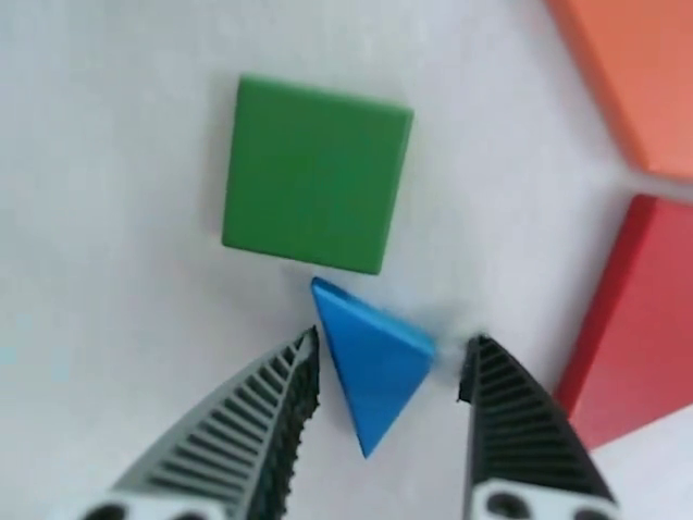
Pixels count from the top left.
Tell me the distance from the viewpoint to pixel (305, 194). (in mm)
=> 100 mm
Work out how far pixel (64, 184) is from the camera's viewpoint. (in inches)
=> 4.5 in
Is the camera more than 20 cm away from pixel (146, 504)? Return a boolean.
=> false
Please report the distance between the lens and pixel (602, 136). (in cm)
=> 10.4 cm
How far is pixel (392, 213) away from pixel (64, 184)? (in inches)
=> 3.0 in
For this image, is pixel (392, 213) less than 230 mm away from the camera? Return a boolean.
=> true
